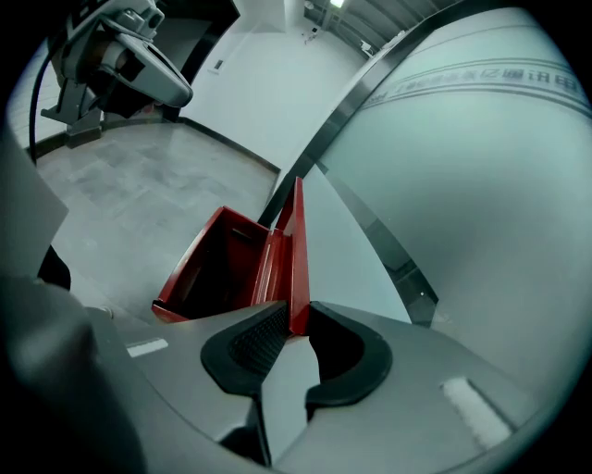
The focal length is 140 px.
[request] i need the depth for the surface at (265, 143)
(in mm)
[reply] The distance from the camera to the surface at (265, 143) is 2562 mm.
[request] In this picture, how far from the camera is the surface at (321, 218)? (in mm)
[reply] Relative to the camera, the surface at (321, 218) sits at a depth of 433 mm.
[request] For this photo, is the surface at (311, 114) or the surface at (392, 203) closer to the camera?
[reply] From the camera's viewpoint, the closer of the surface at (311, 114) and the surface at (392, 203) is the surface at (392, 203).
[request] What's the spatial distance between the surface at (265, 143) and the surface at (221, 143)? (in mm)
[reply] Measured point to point, the surface at (265, 143) and the surface at (221, 143) are 971 mm apart.
